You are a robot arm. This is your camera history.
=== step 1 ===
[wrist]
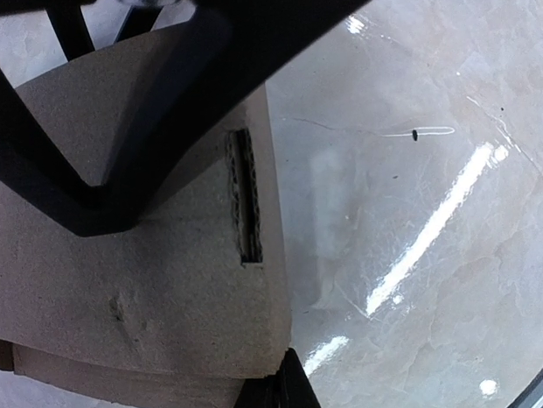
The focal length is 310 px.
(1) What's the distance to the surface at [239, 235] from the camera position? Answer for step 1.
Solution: 7.1 cm
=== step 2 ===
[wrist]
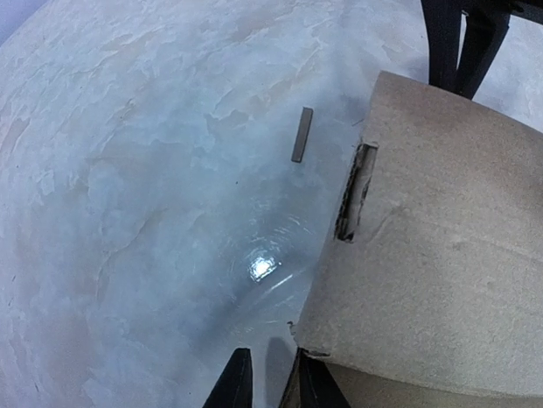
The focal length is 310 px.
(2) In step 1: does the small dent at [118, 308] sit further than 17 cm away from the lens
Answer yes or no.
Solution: No
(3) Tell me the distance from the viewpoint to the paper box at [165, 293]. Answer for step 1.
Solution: 7.2 cm
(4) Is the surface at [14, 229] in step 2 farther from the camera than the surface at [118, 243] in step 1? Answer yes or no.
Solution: Yes
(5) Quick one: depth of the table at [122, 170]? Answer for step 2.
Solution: 15.7 cm
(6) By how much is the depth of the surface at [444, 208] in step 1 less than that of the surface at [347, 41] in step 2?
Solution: 4.9 cm
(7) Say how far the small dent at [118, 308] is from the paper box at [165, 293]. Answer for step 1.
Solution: 1.6 cm
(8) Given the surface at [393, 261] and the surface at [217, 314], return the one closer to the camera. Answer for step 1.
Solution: The surface at [217, 314]
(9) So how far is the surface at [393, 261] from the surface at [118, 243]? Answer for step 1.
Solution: 9.9 cm
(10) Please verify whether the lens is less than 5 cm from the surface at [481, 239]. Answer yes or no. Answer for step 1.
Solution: No
